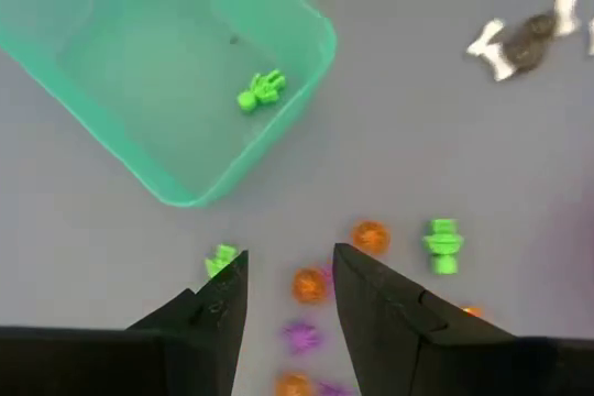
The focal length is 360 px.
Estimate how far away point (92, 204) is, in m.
0.246
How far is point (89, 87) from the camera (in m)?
0.256
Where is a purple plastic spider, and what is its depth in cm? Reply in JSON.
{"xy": [305, 339], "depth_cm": 22.6}
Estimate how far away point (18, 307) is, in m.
0.242
